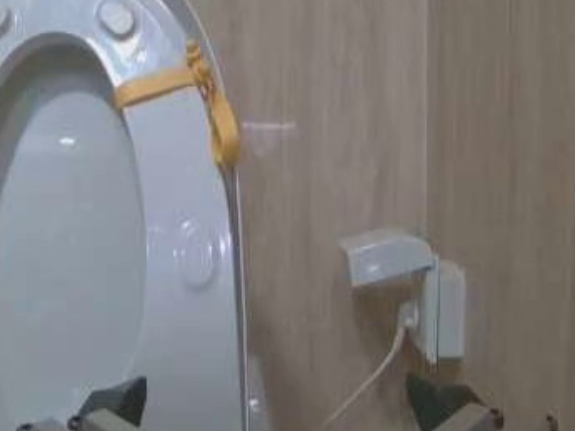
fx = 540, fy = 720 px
dist point (267, 20) to the lid seen at (54, 235)? Measure in mm. No need to be exact. Answer: The actual distance between point (267, 20) and the lid seen at (54, 235) is close to 426 millimetres.
closer one? point (310, 302) / point (482, 213) Answer: In this photo, of point (310, 302) and point (482, 213), the one closer to the camera is point (482, 213).
